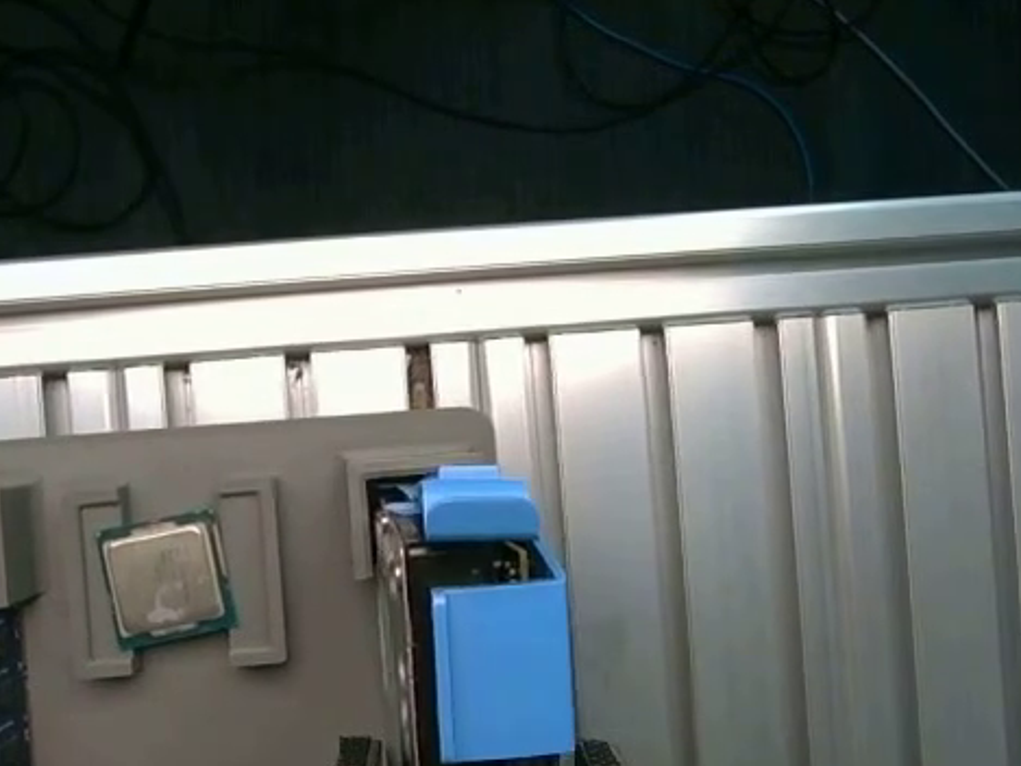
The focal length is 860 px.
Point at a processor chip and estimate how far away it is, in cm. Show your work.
Position in the image: (168, 582)
Opposite edges: (155, 522), (178, 638)
Span in the image = √((178 − 155)² + (638 − 522)²) = 118 px
Real span ≈ 3.6 cm
Depth = focal length × real span ÷ span in the image = 860 × 3.6 ÷ 118 = 26.2 cm
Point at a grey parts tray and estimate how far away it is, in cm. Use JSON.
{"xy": [192, 738], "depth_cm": 27.6}
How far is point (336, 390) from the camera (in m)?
0.286
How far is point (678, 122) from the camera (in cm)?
112.8
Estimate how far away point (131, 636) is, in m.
0.264
